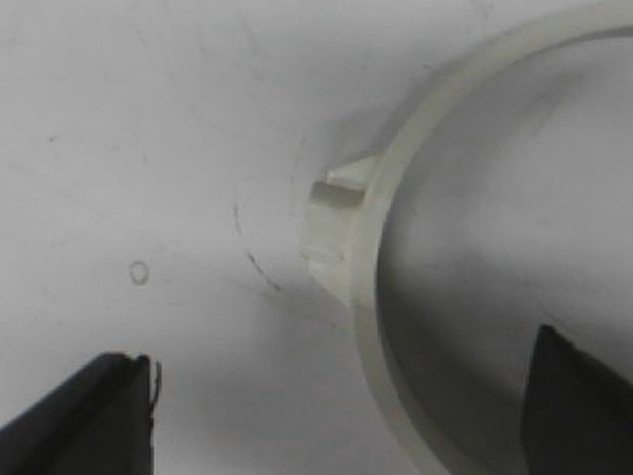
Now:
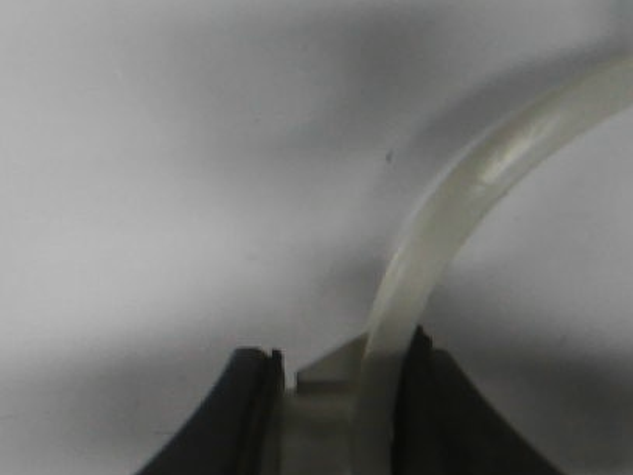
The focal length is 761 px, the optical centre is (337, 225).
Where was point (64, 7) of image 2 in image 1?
out of view
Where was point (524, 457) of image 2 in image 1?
on the gripper
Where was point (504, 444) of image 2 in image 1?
on the gripper
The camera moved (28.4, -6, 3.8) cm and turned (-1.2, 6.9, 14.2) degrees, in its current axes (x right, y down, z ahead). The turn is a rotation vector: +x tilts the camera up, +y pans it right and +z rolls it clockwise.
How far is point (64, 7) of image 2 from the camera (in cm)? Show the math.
In image 1: out of view, so can't triangulate
Depth ≈ 14.4 cm
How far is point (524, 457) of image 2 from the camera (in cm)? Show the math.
In image 1: it moves with the camera, so can't triangulate
Depth ≈ 8.8 cm
